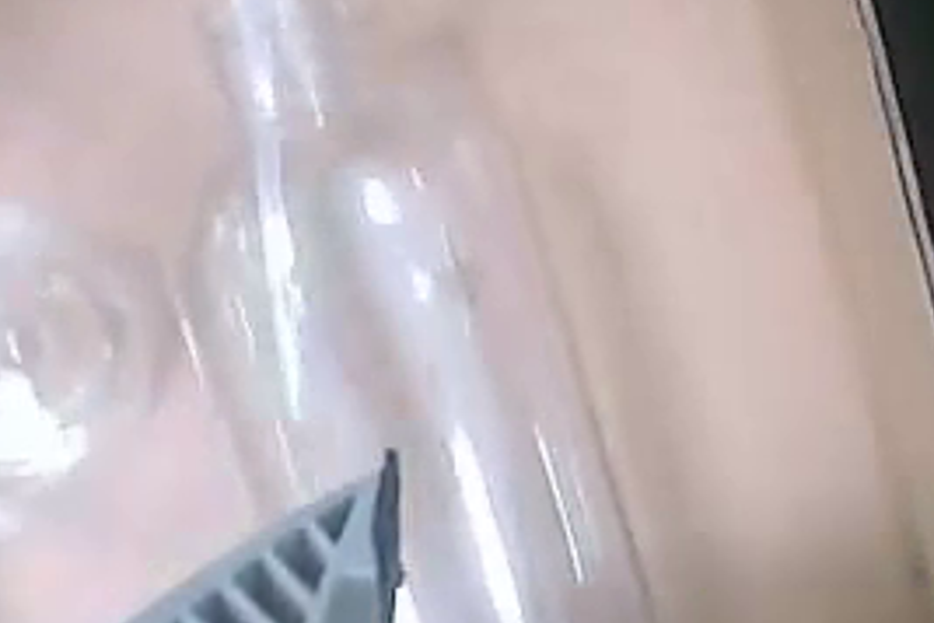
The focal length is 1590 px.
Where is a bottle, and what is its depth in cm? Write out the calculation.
Pixel: (372, 309)
Edges: (258, 487), (577, 382)
Size in pixels = sqrt((577 - 258)**2 + (487 - 382)**2) = 336 px
Actual size ~ 4.8 cm
Depth = focal length * actual size / size in pixels = 1590 * 4.8 / 336 = 22.7 cm
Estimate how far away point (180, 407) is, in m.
0.225
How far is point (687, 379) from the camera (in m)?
0.217
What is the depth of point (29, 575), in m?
0.228
